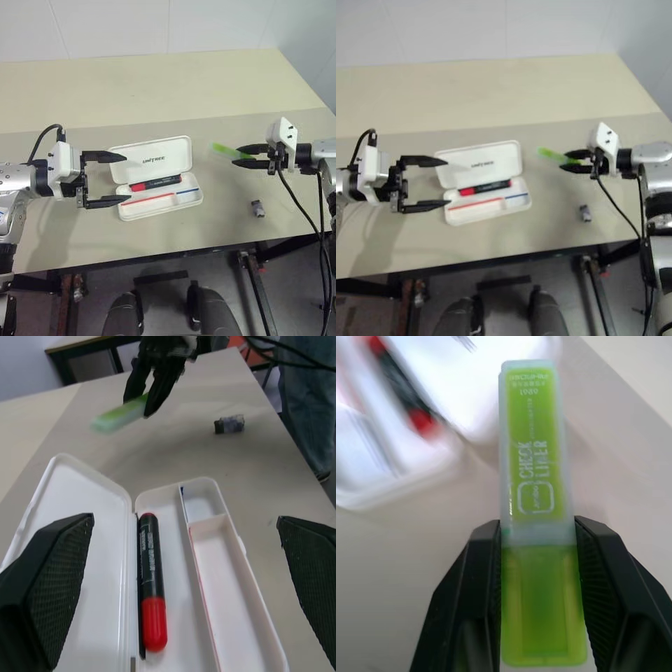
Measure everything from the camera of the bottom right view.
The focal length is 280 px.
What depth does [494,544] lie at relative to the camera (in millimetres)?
74

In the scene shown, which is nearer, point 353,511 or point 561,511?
point 561,511

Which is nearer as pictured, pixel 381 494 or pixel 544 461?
pixel 544 461

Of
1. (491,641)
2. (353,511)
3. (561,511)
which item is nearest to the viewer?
(491,641)

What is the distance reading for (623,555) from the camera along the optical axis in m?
0.067

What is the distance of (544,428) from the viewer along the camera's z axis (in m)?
0.099

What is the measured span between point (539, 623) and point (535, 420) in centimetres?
6.8

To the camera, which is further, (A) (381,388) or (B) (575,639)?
(A) (381,388)

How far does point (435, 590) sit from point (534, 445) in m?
0.058

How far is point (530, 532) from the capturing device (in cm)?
8.7

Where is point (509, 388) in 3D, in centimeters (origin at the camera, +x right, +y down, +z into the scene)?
(0.2, -4.4, 10.5)

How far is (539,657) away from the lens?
8.0cm

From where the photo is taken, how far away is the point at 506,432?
0.100 meters

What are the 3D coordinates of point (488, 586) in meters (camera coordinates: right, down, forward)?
(-0.004, 0.019, 0.063)

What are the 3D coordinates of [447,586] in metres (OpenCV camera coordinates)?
(-0.013, 0.019, 0.065)

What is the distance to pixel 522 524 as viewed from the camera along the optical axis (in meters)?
0.088

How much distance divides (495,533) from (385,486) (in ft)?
0.270

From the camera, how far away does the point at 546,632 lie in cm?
8.1

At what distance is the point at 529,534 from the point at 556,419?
44 mm

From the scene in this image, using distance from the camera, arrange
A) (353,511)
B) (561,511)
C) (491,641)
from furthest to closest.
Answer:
(353,511), (561,511), (491,641)

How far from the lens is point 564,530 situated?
3.42 inches
